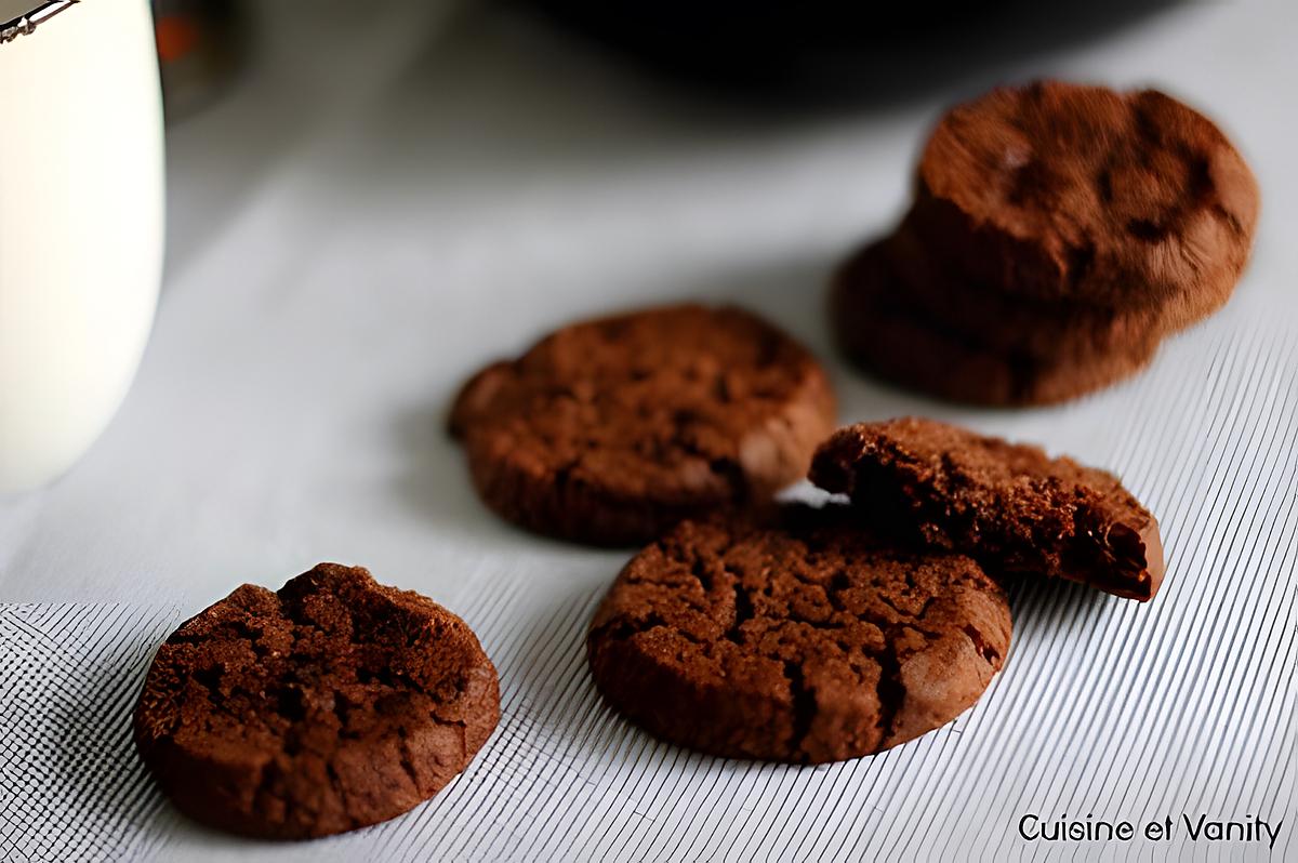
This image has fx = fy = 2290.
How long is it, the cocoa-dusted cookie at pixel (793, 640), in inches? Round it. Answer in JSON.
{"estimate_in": 2}
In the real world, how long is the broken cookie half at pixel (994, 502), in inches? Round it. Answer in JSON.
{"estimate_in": 2}
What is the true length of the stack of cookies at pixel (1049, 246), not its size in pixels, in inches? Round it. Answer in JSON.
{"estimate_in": 3}
